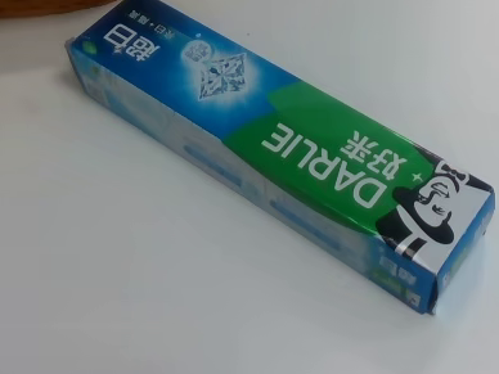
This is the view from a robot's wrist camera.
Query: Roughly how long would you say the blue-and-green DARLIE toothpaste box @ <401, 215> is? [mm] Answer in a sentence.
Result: At its longest, the blue-and-green DARLIE toothpaste box @ <401, 215> measures roughly 234mm.
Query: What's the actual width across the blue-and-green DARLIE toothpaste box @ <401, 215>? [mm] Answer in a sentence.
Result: A gripper closing on the blue-and-green DARLIE toothpaste box @ <401, 215> needs an opening of about 68mm.
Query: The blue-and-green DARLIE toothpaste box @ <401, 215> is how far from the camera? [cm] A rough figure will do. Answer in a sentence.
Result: From the lens, the blue-and-green DARLIE toothpaste box @ <401, 215> is about 36cm away.
